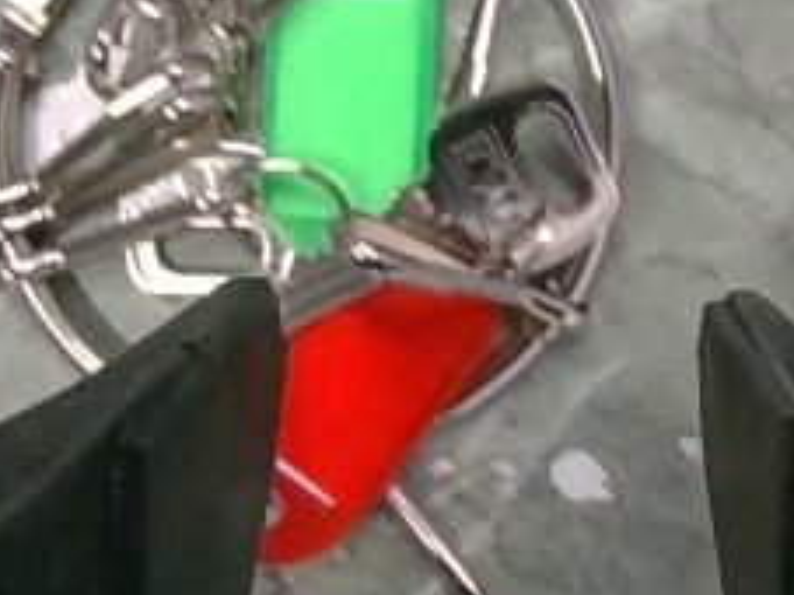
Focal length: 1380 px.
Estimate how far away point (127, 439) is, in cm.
9.8
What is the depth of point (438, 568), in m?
0.183
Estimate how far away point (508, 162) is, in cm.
18.0
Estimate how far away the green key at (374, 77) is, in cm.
17.8
